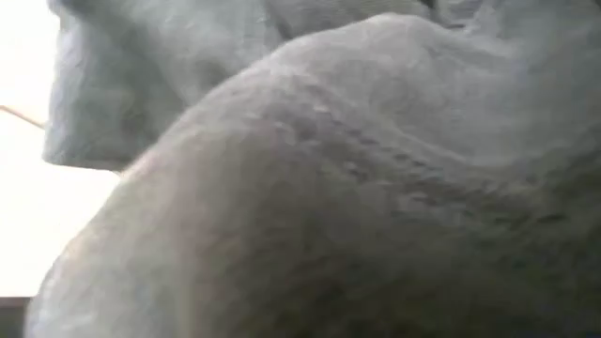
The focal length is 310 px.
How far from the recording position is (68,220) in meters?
0.161

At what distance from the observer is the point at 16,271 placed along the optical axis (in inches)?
6.08

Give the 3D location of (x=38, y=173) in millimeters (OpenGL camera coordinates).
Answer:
(-136, 0, -155)

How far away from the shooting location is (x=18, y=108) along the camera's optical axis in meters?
0.151

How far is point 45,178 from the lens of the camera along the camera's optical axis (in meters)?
0.156

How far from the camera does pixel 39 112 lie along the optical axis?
0.504 feet

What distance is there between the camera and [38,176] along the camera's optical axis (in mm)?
155

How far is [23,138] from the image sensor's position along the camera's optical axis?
0.152m

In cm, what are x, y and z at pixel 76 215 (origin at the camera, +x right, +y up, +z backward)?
(-12.2, -2.3, -16.2)

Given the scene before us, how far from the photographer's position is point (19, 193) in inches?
6.02

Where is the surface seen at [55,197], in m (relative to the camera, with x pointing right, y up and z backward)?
(-0.130, -0.013, -0.158)

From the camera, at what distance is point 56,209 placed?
0.521ft
